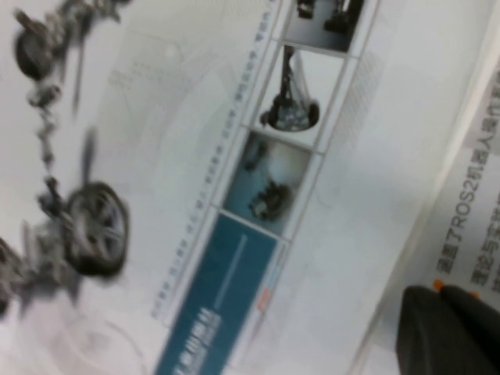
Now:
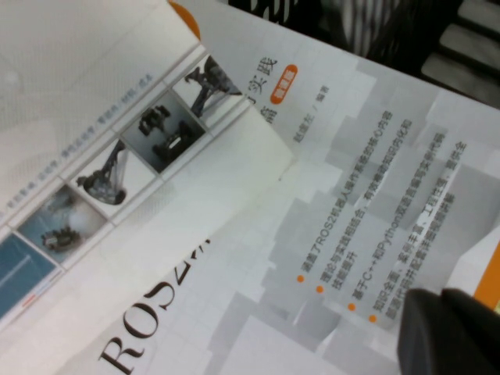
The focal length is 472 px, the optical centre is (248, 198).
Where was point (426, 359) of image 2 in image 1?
on the gripper
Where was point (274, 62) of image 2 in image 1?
out of view
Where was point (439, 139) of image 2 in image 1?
out of view
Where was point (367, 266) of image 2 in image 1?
out of view
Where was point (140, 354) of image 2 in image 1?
out of view
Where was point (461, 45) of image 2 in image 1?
out of view
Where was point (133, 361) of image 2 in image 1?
out of view
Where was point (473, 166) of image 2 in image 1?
out of view
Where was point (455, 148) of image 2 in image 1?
out of view
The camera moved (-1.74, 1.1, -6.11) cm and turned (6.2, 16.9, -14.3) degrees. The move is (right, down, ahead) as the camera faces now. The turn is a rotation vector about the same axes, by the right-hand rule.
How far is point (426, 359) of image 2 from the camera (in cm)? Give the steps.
Same point in image 1: it moves with the camera, so can't triangulate
Depth by eye ≈ 9.4 cm
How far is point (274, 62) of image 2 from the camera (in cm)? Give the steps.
Same point in image 1: out of view, so can't triangulate
Depth by eye ≈ 21.0 cm
